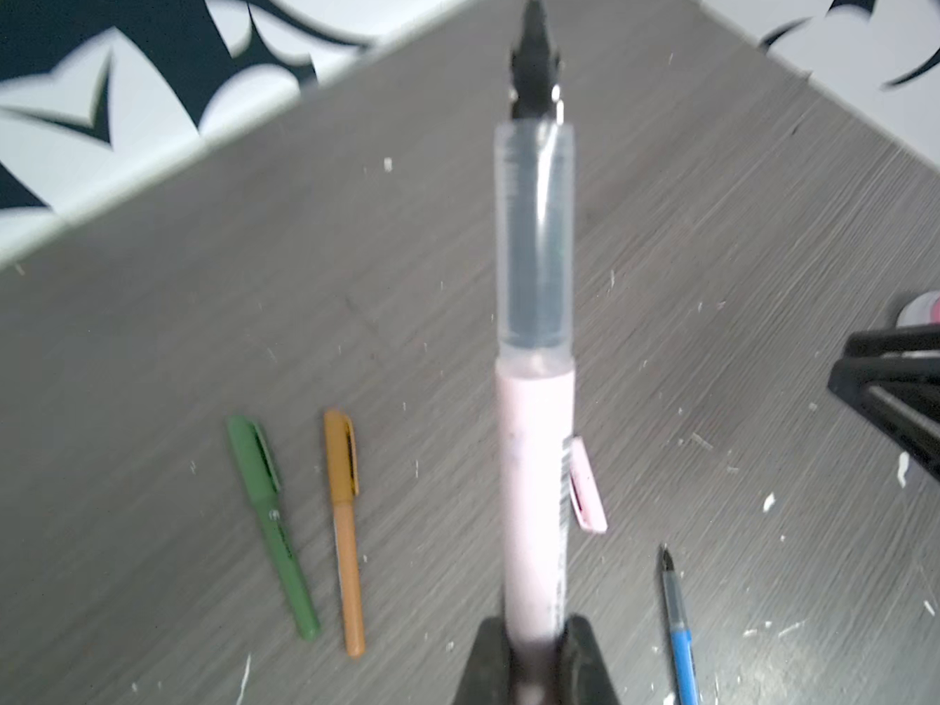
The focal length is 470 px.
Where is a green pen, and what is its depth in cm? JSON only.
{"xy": [254, 458], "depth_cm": 29.6}
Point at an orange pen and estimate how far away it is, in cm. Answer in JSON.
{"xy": [342, 464], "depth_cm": 29.9}
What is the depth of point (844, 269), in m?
0.401
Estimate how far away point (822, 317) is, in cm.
38.1
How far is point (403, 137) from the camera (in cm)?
41.7
